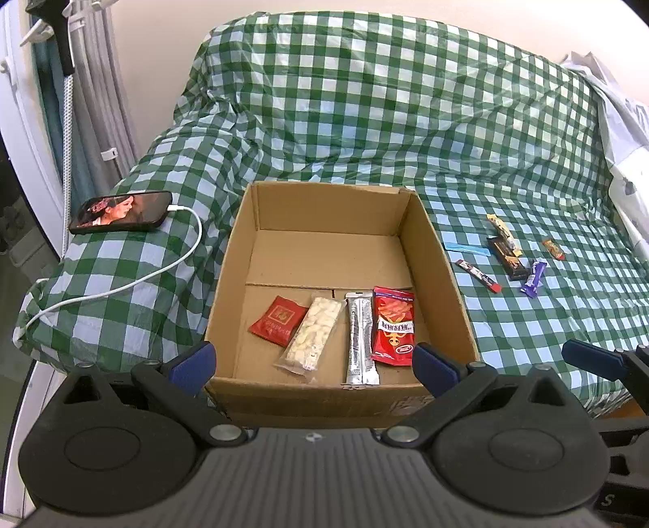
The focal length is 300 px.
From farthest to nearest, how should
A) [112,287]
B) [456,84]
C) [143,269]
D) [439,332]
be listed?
[456,84] → [439,332] → [143,269] → [112,287]

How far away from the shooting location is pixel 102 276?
0.957ft

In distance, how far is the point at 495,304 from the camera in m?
0.479

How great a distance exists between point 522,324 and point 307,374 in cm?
39.4

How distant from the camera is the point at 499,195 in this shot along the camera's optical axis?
28.12 inches

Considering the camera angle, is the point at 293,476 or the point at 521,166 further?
the point at 521,166

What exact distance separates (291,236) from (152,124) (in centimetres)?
78.1

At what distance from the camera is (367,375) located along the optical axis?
351 mm

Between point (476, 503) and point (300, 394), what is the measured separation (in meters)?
0.242

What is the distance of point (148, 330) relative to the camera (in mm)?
299

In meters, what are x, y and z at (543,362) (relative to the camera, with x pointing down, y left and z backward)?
(0.153, -0.384, -0.386)

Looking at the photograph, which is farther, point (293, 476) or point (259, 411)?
point (259, 411)

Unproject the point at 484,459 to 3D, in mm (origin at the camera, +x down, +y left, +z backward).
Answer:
(38, -34, -45)

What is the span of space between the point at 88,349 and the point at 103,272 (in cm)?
10.1

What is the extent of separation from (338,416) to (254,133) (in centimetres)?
62.6

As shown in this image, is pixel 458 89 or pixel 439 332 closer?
pixel 439 332

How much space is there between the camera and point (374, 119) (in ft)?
2.214

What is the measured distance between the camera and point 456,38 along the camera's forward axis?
538 mm

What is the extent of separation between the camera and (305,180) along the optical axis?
735 millimetres

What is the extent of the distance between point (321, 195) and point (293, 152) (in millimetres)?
281

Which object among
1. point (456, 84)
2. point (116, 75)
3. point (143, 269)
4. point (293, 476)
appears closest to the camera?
point (293, 476)

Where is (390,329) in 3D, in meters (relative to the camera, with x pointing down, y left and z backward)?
(0.080, -0.103, -0.404)

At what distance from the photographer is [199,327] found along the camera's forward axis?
0.418m
